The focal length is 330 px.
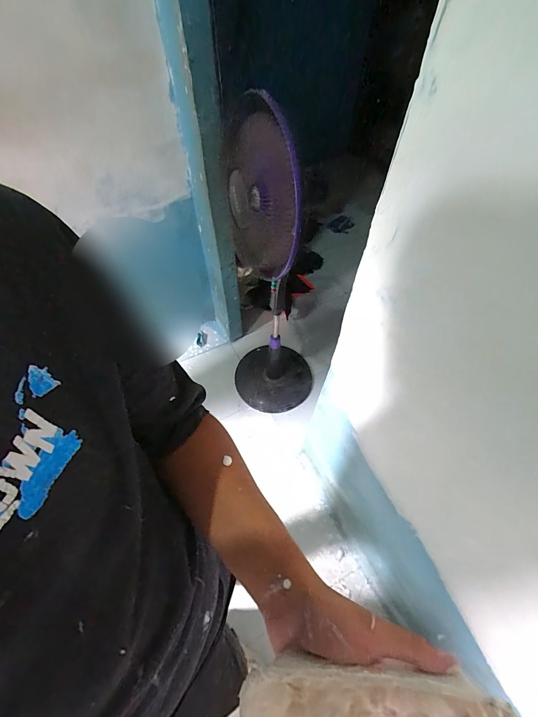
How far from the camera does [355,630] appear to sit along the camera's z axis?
0.815 feet

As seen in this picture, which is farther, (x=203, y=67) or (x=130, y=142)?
(x=130, y=142)

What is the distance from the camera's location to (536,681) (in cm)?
67.1

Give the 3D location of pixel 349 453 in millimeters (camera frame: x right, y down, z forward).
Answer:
(232, 274, 954)

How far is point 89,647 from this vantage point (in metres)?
0.23

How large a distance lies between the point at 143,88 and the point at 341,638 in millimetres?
1307

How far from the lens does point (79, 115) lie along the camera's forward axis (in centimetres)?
104.7

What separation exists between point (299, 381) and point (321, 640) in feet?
4.88

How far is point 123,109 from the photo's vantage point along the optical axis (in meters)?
1.01

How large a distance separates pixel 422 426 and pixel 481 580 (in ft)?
1.04

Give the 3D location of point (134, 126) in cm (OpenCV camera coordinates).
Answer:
(-42.7, -73.7, 104.5)

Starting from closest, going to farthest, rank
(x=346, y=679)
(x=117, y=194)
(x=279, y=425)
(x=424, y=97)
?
(x=346, y=679)
(x=424, y=97)
(x=117, y=194)
(x=279, y=425)

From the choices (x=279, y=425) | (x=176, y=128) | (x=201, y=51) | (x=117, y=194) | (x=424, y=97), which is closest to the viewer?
(x=424, y=97)

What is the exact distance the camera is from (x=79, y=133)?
108.2cm

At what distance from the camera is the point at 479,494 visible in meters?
0.52

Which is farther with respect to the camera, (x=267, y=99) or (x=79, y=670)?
(x=267, y=99)

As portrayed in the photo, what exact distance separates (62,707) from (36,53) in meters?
1.47

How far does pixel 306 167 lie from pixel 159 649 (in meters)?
0.94

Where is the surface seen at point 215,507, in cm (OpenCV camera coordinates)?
(-5.4, 14.9, 32.9)

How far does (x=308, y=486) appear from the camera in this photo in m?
1.51

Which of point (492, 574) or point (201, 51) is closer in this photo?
point (492, 574)

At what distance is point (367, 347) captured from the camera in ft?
2.07

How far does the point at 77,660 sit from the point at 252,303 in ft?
6.02
